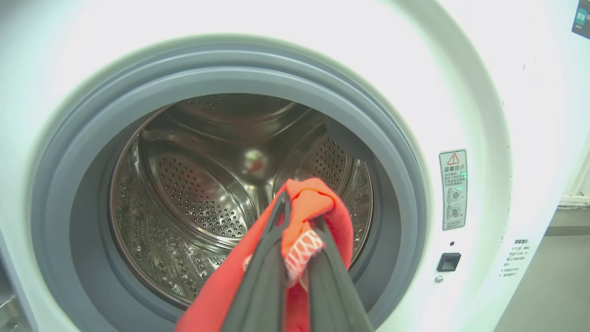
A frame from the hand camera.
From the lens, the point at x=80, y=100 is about 14.8 centimetres away.
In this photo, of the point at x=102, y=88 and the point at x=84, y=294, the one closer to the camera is the point at x=102, y=88.
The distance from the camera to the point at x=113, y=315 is 22.5 centimetres.
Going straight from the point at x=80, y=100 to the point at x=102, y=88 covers 1.9 centimetres.
